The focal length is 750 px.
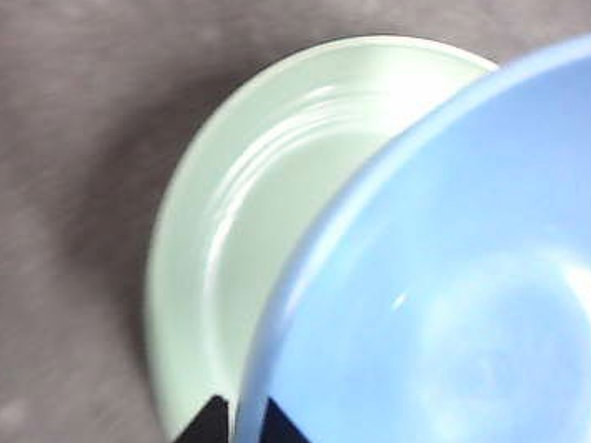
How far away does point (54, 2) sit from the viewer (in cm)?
26.9

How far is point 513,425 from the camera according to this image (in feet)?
0.544

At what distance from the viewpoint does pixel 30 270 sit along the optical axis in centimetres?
24.5

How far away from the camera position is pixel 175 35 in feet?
0.934

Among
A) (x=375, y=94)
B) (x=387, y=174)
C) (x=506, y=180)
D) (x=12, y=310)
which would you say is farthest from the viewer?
(x=375, y=94)

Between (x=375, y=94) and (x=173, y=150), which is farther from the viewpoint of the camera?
(x=375, y=94)

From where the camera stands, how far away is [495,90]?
11.6 cm

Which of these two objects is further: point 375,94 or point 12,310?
point 375,94

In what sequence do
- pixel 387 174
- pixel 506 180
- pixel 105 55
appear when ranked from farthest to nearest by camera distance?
pixel 105 55 > pixel 506 180 > pixel 387 174

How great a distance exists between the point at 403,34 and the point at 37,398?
0.677ft

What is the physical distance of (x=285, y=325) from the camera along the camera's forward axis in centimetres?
10.6

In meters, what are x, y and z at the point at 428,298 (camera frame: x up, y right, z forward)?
(-0.016, 0.027, 0.158)

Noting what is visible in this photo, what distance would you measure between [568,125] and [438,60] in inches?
6.35

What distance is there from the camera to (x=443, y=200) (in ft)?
0.492

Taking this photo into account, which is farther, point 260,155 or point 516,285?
point 260,155

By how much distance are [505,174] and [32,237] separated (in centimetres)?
16.2

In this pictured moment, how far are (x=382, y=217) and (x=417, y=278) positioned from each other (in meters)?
0.018

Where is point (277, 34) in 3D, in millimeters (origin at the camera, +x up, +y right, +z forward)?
(74, -7, 302)

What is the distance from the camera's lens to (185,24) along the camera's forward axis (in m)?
0.287

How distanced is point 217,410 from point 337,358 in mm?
42

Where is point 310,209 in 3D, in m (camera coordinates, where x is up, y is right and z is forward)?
(0.005, 0.006, 0.288)

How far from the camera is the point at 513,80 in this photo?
0.118 metres
